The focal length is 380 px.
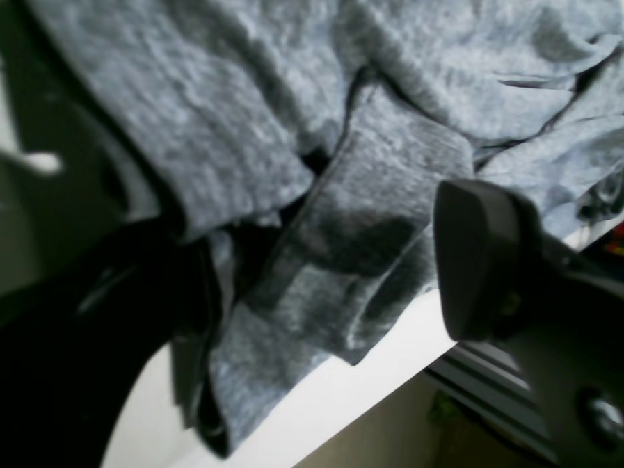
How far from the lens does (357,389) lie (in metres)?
0.204

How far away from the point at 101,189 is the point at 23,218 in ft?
0.065

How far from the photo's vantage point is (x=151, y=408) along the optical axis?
0.404 feet

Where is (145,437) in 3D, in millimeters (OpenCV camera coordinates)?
(-54, 66, 127)

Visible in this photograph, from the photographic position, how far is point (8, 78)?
0.078 metres

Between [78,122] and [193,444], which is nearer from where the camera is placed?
[78,122]

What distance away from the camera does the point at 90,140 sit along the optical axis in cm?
8.2

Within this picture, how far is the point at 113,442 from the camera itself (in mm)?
120

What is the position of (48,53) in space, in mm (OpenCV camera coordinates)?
(-49, -33, 73)

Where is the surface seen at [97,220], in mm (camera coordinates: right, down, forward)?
(-47, -3, 87)

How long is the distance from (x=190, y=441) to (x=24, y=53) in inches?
4.95

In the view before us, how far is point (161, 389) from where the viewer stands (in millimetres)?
118

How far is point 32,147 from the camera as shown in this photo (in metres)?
0.084

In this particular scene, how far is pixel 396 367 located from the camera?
0.736 feet

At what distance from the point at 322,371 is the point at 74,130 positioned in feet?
0.460

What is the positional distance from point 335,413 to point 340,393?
0.040 feet

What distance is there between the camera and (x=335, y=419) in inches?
7.85

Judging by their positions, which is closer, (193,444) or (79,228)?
(79,228)

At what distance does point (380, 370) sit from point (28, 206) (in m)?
0.181
